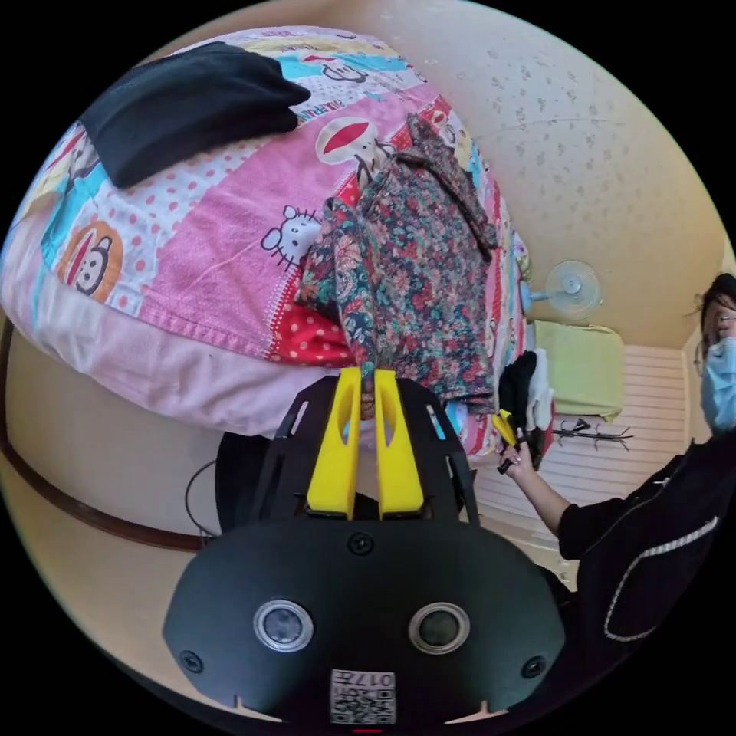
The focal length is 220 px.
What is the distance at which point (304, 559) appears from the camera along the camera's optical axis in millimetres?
41

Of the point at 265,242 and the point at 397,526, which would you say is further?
the point at 265,242

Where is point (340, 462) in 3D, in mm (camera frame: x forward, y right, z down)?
(73, -11, 31)

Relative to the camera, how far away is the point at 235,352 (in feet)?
0.502

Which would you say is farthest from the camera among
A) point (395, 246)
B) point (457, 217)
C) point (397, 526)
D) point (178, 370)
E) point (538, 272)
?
point (538, 272)

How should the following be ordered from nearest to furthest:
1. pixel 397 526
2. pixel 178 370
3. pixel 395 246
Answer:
1. pixel 397 526
2. pixel 178 370
3. pixel 395 246

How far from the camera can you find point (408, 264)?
0.952 feet

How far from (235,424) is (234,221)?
18.2 cm

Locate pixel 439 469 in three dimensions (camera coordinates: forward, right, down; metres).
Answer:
(0.071, 0.025, 0.034)

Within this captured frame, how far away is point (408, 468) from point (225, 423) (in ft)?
0.585

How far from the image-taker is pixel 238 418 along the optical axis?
0.173 m

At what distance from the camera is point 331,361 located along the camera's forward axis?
0.681 ft

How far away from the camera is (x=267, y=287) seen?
0.542 feet

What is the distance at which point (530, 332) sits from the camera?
181.5 cm

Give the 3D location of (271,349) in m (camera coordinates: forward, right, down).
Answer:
(0.169, -0.083, -0.022)

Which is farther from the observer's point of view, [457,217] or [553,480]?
[553,480]

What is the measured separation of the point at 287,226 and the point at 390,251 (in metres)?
0.147

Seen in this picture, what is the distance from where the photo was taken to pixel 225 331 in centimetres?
14.2

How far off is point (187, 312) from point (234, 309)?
3.7 cm

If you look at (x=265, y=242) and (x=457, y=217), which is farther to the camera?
(x=457, y=217)

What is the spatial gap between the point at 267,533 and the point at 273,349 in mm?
150

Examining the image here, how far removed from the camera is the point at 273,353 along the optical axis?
6.69 inches

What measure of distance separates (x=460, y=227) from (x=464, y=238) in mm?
31
